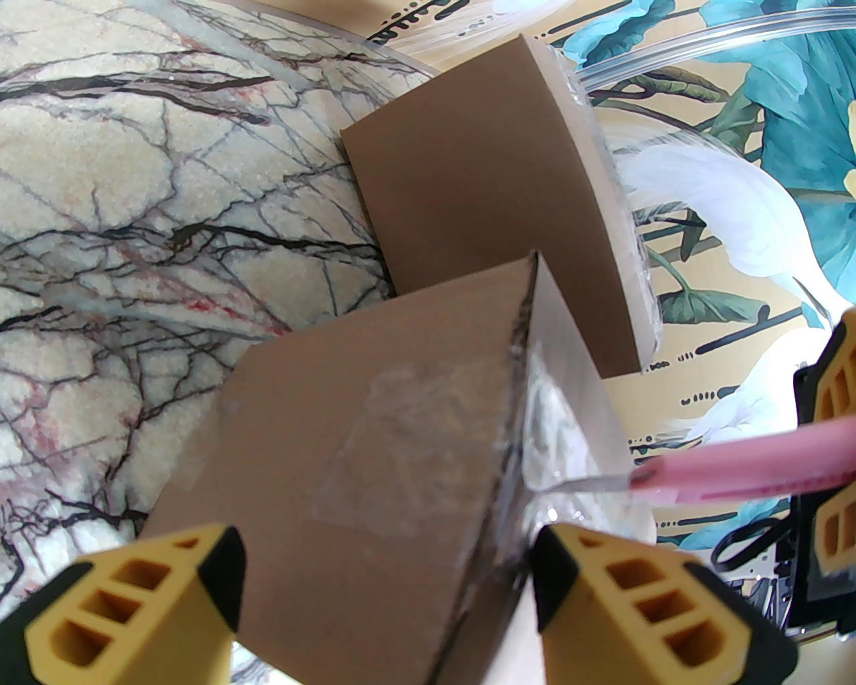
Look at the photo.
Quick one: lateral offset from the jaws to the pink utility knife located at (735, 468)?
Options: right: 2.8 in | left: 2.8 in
right: 2.8 in
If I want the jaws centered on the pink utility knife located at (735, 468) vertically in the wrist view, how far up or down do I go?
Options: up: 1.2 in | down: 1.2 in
up: 1.2 in
